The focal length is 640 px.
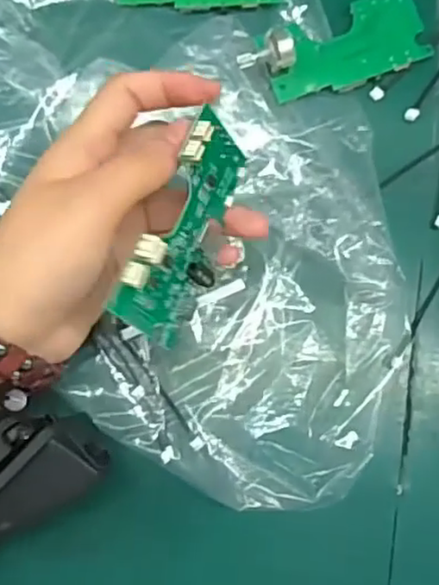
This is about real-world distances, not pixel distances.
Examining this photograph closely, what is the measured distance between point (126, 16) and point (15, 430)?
217 millimetres

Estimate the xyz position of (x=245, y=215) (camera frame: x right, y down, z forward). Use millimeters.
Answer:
(10, -30, 259)

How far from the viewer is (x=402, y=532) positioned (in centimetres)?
30.7

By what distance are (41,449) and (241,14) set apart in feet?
0.784

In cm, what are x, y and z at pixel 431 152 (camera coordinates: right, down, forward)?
(10.9, -7.1, 33.7)

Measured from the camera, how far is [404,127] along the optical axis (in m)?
0.337

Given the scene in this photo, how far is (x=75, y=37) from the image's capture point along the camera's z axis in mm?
329

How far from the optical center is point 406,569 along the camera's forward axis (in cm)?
30.5

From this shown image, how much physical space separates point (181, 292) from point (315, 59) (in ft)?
0.524

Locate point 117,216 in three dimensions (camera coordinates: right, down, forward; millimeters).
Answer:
(-37, -27, 232)

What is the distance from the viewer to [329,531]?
30.8 centimetres

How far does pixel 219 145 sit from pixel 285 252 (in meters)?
0.084

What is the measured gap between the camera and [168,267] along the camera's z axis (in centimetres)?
24.0

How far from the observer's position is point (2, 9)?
0.321m

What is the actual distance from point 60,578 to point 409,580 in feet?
0.548

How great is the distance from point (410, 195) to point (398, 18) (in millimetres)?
93

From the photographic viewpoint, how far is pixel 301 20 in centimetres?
34.2

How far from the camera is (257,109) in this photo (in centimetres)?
32.8
